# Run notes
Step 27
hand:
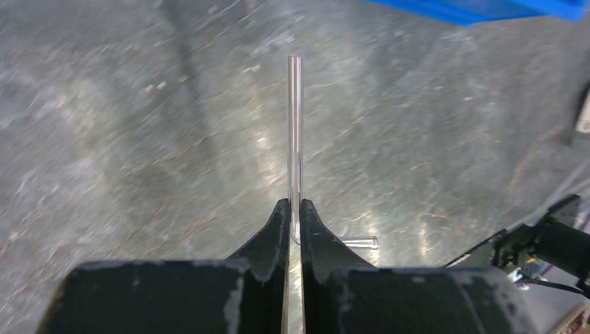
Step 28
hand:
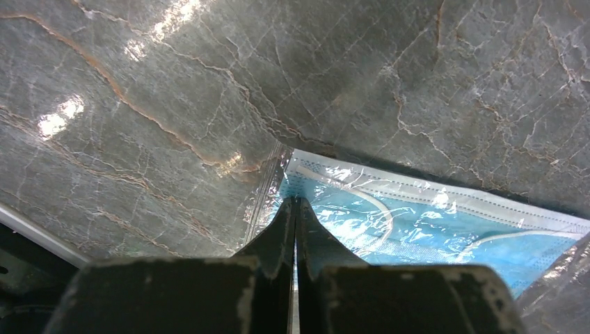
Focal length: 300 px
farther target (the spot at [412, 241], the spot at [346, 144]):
The spot at [412, 241].
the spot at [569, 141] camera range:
13.9 cm.
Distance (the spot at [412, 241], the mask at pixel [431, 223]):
1.6 cm.
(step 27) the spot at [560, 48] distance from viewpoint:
34.8 cm.
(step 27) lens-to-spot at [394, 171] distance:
29.1 cm.
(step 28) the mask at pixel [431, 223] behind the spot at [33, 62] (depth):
5.2 cm.
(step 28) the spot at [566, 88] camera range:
12.5 cm.
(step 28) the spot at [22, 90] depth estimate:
11.5 cm.
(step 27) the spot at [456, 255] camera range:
38.8 cm.
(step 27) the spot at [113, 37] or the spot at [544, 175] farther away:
The spot at [544, 175].
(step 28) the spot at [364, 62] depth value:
11.5 cm.
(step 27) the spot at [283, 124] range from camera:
22.5 cm.
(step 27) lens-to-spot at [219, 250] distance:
23.4 cm.
